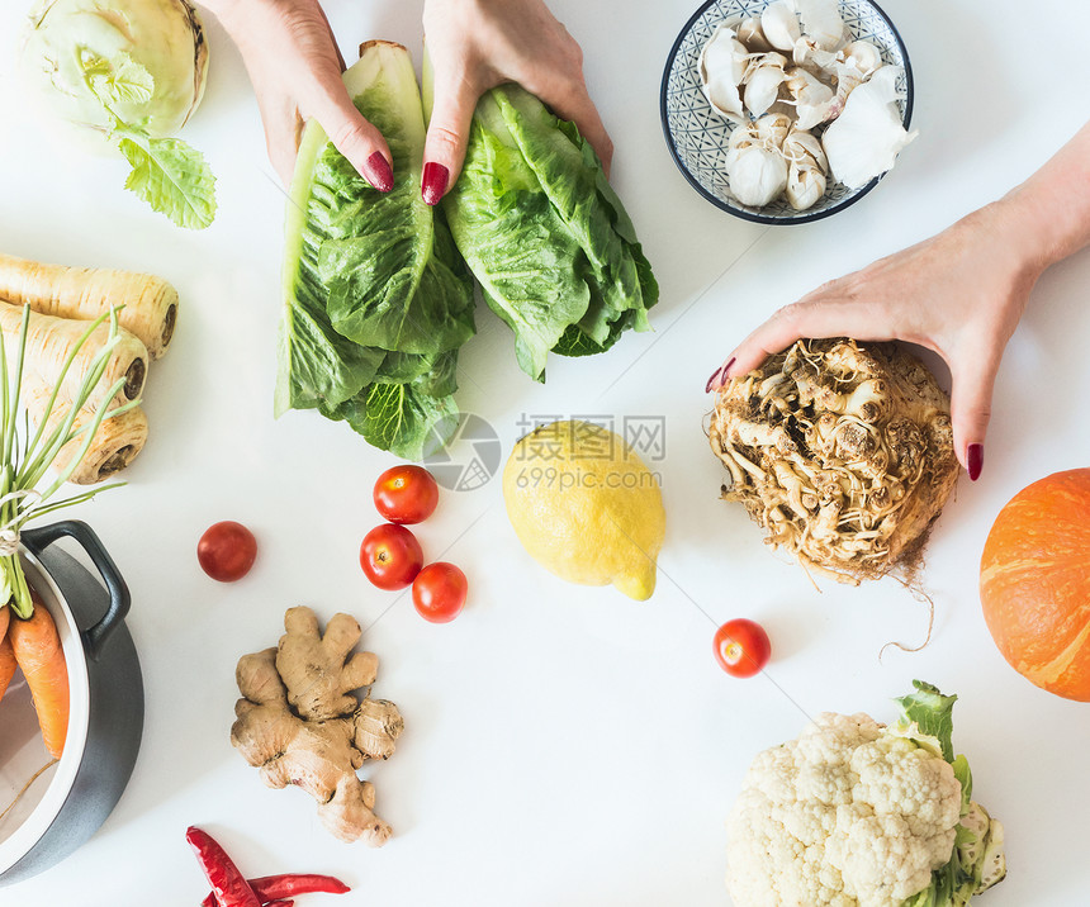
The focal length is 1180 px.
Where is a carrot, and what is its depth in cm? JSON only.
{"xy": [43, 673], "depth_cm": 60.0}
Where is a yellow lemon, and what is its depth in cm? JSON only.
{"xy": [586, 507], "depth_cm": 61.9}
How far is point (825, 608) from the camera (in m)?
0.670
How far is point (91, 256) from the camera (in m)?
0.719
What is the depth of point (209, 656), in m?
0.691
